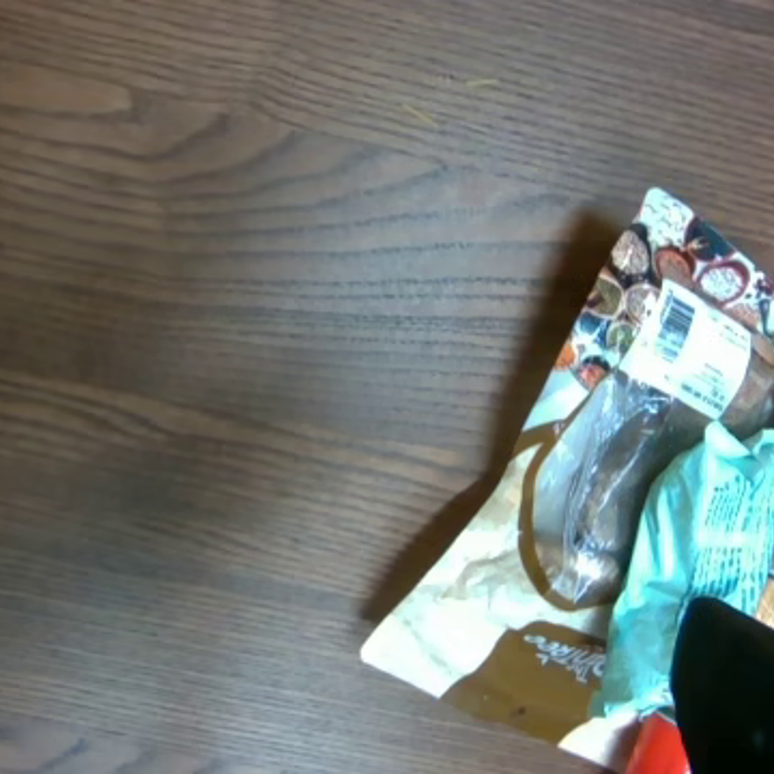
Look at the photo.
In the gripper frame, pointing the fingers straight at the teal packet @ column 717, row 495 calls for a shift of 159 millimeters to the right and 79 millimeters down.
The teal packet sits 262 millimeters from the camera.
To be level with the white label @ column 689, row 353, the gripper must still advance 177 millimeters.
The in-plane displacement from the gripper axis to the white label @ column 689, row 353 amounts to 151 millimeters to the right and 34 millimeters down.
